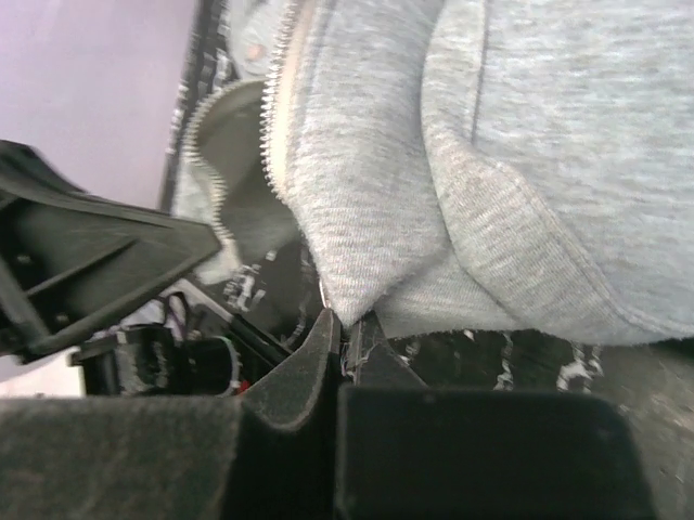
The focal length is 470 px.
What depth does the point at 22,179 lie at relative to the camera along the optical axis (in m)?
0.21

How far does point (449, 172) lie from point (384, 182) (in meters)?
0.02

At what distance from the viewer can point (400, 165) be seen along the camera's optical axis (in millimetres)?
128

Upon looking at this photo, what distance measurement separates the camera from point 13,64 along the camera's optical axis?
0.57m

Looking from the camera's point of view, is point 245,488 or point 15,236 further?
point 15,236

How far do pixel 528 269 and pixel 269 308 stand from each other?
0.38 metres

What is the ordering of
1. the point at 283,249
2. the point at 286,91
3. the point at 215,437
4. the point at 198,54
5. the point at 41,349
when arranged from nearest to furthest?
1. the point at 215,437
2. the point at 286,91
3. the point at 41,349
4. the point at 283,249
5. the point at 198,54

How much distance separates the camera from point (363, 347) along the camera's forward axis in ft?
0.36

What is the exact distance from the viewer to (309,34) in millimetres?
120

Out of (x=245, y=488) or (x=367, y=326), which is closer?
(x=245, y=488)

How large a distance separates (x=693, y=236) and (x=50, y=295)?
231 mm

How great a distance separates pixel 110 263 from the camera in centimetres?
20.9

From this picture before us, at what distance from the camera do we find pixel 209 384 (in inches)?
18.20

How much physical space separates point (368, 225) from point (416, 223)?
14mm

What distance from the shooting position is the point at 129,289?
20.9cm

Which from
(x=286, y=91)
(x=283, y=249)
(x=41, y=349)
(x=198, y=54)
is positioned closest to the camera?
(x=286, y=91)

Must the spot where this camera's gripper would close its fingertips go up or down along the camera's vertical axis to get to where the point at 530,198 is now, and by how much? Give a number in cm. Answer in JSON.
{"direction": "up", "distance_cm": 3.5}

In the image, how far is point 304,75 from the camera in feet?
0.40

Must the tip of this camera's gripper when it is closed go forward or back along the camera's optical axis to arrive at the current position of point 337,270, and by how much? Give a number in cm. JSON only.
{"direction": "back", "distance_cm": 2.5}

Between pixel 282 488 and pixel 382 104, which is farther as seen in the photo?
pixel 382 104

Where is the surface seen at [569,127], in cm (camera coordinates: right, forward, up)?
(6.1, 12.4, 3.6)

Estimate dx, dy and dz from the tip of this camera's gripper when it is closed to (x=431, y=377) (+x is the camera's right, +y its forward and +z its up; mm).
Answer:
(61, 193, -67)

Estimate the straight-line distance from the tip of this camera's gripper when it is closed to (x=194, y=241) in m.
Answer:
0.09

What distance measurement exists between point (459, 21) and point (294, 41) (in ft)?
0.15

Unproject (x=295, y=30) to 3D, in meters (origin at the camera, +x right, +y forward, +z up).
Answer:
(-0.013, 0.121, 0.059)

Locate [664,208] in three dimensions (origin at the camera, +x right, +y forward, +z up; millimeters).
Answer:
(82, 116, 13)

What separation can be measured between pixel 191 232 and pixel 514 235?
0.14 metres
